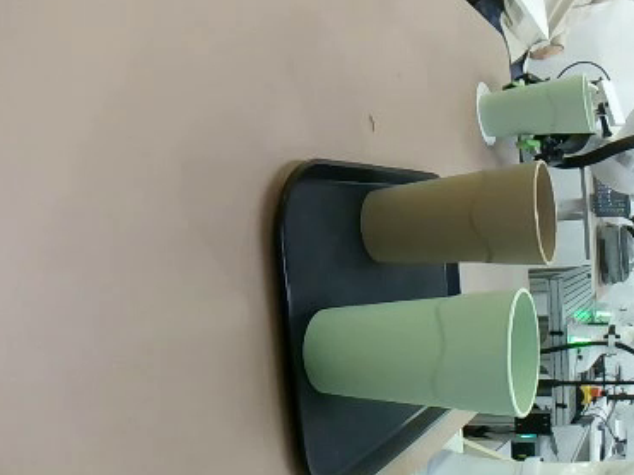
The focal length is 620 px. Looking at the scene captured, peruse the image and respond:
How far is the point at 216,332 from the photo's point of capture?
377 mm

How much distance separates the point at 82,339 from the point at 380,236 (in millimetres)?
298

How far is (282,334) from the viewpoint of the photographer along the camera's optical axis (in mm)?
435

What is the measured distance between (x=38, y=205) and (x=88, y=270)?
43 mm

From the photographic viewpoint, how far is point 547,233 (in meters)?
0.510

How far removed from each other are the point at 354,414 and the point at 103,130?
0.321 meters

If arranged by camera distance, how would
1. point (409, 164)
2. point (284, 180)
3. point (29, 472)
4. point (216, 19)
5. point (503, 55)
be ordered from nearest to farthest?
point (29, 472) < point (216, 19) < point (284, 180) < point (409, 164) < point (503, 55)

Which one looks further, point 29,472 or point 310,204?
point 310,204

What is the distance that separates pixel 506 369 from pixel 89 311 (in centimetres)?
24.2

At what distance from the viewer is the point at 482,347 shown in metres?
0.368

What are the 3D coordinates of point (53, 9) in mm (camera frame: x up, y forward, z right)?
(117, 281, -133)

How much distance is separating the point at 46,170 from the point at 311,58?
0.888 feet

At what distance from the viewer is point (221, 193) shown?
0.390m

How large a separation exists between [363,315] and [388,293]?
150 millimetres

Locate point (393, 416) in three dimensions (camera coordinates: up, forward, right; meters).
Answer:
(-0.172, 0.576, 0.073)

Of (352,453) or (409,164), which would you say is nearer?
(352,453)

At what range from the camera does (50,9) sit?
279 millimetres

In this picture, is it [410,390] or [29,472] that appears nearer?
[29,472]

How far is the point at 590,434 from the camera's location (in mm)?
2167

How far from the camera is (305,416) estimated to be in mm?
430

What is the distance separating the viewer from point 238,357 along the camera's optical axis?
39.3 centimetres

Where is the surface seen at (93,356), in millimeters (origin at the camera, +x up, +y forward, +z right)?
(-57, 294, -113)

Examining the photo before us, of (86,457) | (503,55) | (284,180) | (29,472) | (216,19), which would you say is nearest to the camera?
(29,472)
